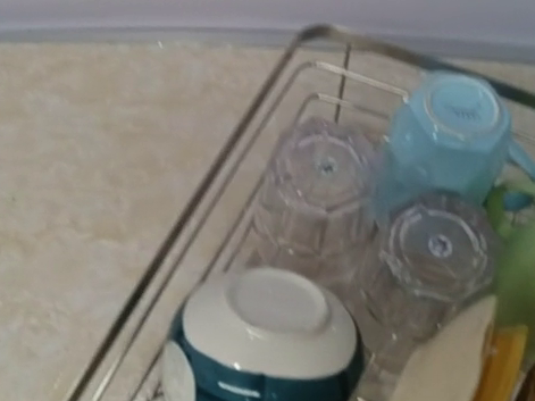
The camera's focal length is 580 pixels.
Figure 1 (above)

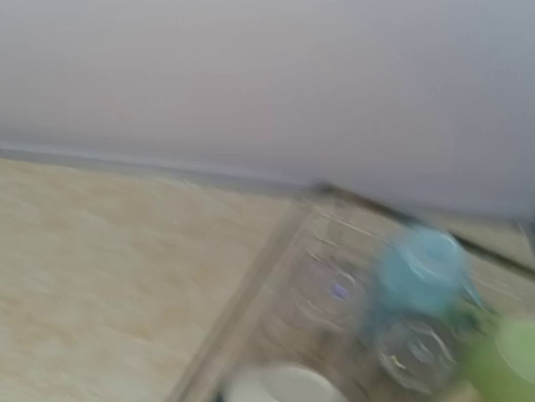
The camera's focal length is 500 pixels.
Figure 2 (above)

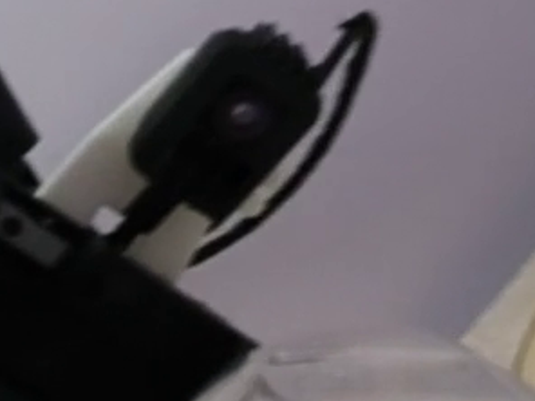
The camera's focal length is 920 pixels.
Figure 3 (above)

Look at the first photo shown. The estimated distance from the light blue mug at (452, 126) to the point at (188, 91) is 271 mm.
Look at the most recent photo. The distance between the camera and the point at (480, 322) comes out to 673 mm.
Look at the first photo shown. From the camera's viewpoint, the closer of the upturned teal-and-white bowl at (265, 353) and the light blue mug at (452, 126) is the upturned teal-and-white bowl.
